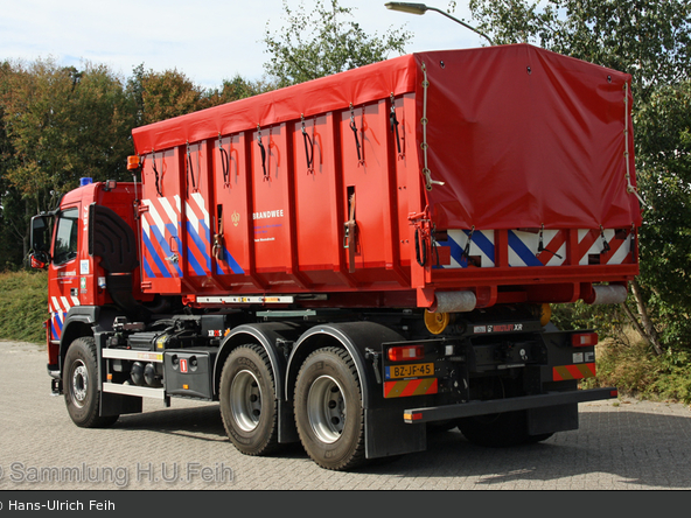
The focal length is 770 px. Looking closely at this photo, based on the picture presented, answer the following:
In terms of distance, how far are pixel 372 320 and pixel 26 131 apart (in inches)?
1165

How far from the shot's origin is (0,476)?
22.7 ft

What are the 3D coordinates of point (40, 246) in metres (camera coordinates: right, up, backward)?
(-4.37, 0.18, -11.03)

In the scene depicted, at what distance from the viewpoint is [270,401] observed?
7.39 metres

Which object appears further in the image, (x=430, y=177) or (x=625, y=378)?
(x=625, y=378)

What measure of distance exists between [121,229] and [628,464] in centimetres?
702

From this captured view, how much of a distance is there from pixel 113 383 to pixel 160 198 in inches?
97.5

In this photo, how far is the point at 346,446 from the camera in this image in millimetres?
6621

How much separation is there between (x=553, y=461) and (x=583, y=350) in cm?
113

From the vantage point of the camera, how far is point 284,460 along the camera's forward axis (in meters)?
7.51

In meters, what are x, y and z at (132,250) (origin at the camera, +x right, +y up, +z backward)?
(-2.89, 0.12, -10.46)

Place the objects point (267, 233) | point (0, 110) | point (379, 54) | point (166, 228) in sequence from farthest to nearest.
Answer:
point (0, 110) > point (379, 54) > point (166, 228) > point (267, 233)

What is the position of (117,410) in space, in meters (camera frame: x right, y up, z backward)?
(-3.00, -1.99, -10.14)

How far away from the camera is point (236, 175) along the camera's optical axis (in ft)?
27.5

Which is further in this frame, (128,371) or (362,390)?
(128,371)

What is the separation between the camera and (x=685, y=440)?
7909 mm

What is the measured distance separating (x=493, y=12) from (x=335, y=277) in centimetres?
807

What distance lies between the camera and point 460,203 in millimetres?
6397

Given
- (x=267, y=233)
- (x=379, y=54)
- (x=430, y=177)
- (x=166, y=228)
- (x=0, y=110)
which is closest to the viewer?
(x=430, y=177)

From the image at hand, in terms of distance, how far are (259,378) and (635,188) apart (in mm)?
4175

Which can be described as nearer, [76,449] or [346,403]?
[346,403]

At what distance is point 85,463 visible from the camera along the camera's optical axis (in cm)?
759

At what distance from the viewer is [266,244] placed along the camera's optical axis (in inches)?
314
